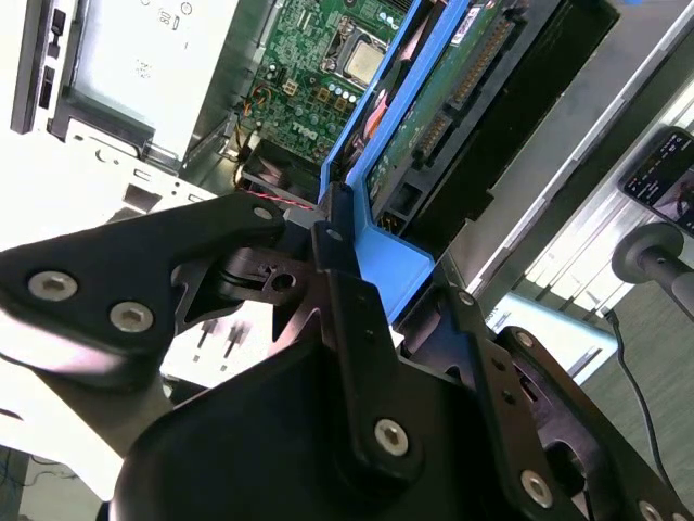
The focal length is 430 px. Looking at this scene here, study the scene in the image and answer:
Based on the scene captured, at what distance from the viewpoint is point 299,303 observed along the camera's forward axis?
11.2 centimetres

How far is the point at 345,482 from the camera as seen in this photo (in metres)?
0.06

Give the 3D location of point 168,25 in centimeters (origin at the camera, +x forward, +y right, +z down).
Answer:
(25.3, -10.6, -13.8)

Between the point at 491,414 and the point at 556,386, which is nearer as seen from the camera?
the point at 491,414

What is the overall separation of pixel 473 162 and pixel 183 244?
80 millimetres

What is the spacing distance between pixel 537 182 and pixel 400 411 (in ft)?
0.96

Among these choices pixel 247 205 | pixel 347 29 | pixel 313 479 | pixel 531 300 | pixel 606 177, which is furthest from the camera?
pixel 531 300

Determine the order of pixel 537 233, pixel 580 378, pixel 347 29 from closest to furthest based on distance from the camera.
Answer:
pixel 537 233 → pixel 347 29 → pixel 580 378

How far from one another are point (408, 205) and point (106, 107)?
242 mm

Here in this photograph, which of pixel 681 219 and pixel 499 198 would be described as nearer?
pixel 499 198

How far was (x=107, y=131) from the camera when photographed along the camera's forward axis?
27.2 cm

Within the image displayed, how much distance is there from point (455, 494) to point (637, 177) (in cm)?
49.9

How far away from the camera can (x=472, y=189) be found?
12.4 cm

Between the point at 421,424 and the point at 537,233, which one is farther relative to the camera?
the point at 537,233

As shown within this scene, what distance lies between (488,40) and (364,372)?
0.09 meters

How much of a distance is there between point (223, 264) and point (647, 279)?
58.0 cm

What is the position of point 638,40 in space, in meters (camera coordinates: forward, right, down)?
(0.280, 0.193, -0.143)

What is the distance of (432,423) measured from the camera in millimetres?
79

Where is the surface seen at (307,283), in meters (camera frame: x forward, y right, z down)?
(0.111, -0.010, 0.007)

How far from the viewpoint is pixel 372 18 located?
0.38 meters

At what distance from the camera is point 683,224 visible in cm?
48.6

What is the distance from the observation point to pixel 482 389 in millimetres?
87

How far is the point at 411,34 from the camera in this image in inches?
8.20
